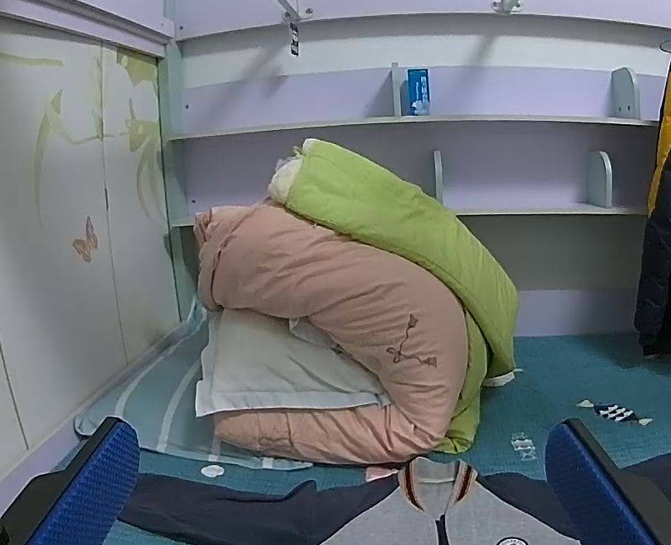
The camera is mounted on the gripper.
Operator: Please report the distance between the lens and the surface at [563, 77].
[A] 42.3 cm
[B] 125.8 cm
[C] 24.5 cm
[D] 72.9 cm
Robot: [B] 125.8 cm
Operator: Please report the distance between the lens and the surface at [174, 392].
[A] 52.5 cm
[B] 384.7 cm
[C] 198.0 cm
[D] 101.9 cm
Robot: [D] 101.9 cm
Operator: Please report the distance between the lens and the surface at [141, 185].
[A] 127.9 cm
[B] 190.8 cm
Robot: [A] 127.9 cm
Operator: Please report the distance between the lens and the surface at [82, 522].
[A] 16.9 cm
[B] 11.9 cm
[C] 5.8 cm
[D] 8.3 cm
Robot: [D] 8.3 cm
